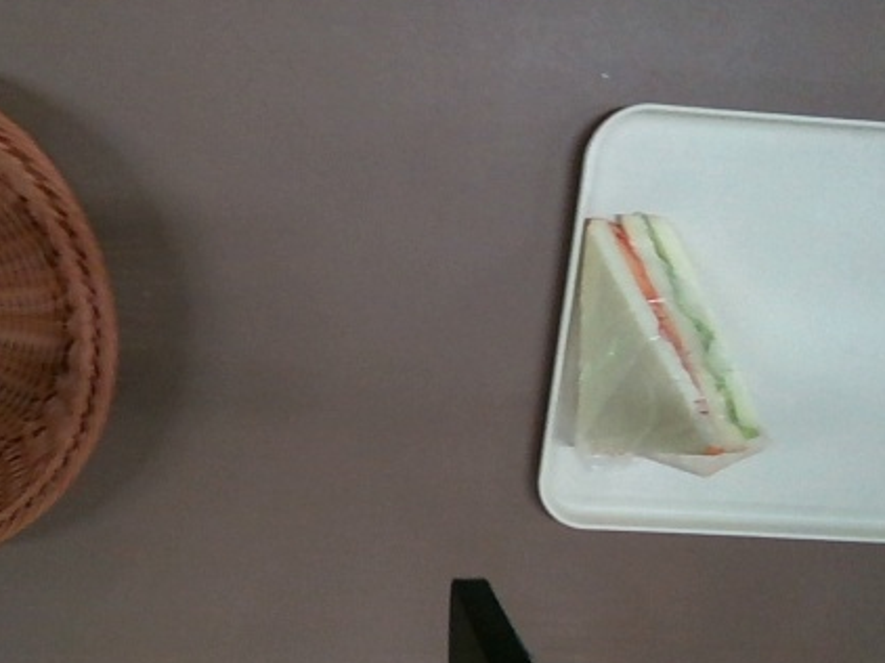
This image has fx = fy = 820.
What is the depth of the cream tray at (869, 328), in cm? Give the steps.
Actual size ≈ 26.8 cm
Opposite edges: (764, 535), (784, 116)
Apparent size = √((784 - 764)² + (535 - 116)²) = 419 px
Depth = focal length × actual size / apparent size = 820 × 26.8 / 419 = 52.4 cm
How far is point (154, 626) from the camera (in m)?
0.543
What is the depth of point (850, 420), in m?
0.515
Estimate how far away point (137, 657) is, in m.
0.549
